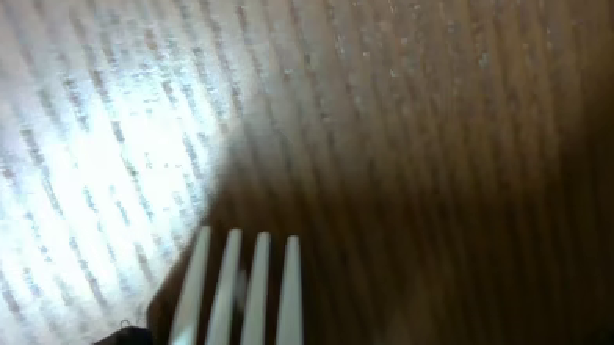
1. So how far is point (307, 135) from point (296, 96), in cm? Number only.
0.7
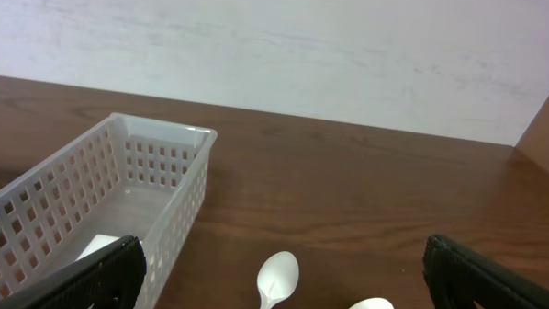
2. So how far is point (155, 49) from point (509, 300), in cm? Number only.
61.8
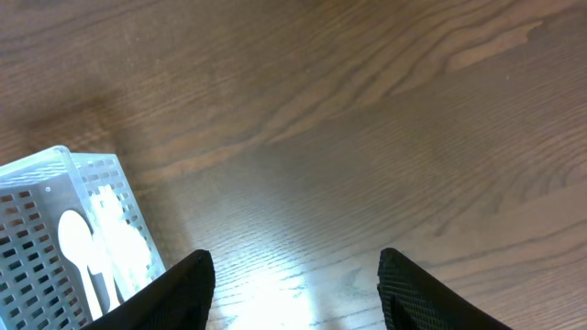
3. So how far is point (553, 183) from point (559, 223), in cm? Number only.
5.0
